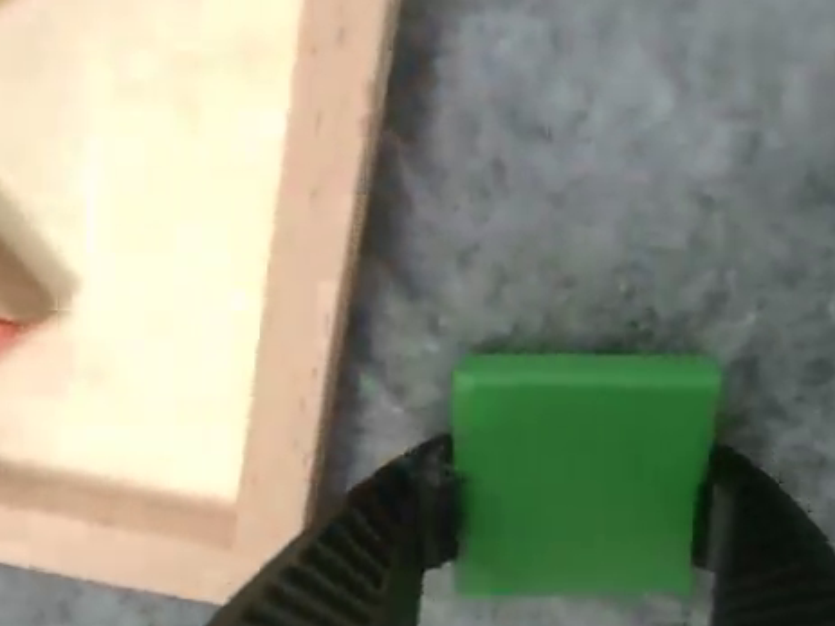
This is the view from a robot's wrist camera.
- What's the z-distance of the green square at x=585, y=475 from the camera? Tell me briefly.
- 0.107 meters, roughly.
- Tell me the width of the green square at x=585, y=475 in the real world. Tell me briefly.
- Probably around 0.033 meters.
